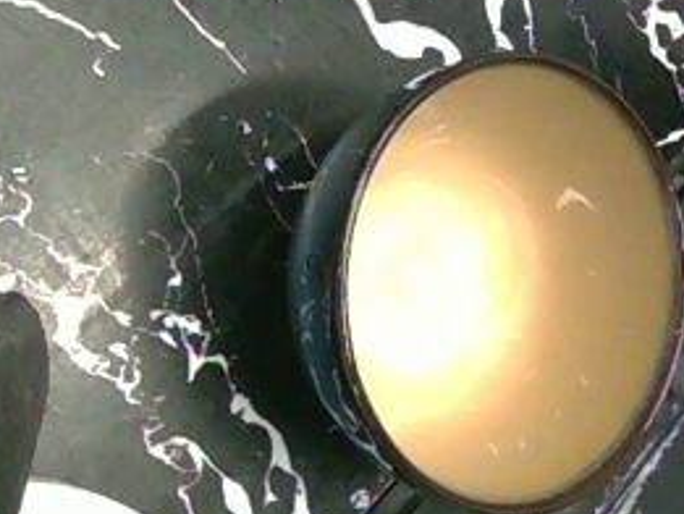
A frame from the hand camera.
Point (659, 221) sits 33 cm from the camera.
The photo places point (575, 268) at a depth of 35 cm.
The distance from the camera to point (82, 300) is 30 cm.
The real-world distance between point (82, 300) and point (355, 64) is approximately 11 cm.
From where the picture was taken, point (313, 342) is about 29 cm away.
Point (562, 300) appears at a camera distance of 35 cm.
